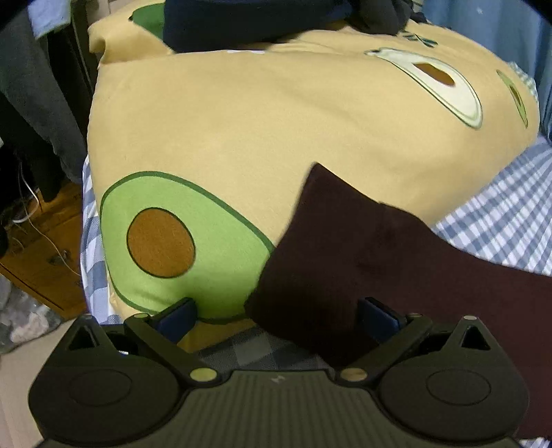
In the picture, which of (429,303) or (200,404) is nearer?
(200,404)

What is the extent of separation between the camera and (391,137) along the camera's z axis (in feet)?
0.52

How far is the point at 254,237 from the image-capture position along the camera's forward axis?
0.428ft

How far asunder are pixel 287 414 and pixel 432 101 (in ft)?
0.80

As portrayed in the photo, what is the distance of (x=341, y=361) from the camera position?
0.14 metres

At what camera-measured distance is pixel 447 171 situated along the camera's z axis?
177mm

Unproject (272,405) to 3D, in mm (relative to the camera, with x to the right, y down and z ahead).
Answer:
(-1, 38, 49)

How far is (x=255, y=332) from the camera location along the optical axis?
0.16 metres

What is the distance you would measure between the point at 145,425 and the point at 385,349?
0.07 metres

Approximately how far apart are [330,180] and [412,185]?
0.235 ft

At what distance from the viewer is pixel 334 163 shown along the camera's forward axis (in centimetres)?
14.4

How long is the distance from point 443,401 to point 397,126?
0.573 ft

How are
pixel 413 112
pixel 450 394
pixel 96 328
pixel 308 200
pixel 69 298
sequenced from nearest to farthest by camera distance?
pixel 450 394, pixel 96 328, pixel 308 200, pixel 413 112, pixel 69 298

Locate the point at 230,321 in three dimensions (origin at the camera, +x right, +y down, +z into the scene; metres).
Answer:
(-0.027, 0.048, 0.137)

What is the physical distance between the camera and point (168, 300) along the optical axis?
126 mm

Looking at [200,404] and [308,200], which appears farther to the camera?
[308,200]

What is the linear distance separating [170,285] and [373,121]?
16.5 centimetres

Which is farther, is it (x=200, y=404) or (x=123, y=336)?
(x=123, y=336)

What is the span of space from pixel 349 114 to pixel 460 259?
6.59 inches

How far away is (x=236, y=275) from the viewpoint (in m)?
0.13

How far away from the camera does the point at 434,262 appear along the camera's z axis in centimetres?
18.3

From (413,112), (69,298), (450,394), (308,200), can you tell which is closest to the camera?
(450,394)

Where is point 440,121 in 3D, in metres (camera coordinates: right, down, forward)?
(0.139, -0.099, 0.171)
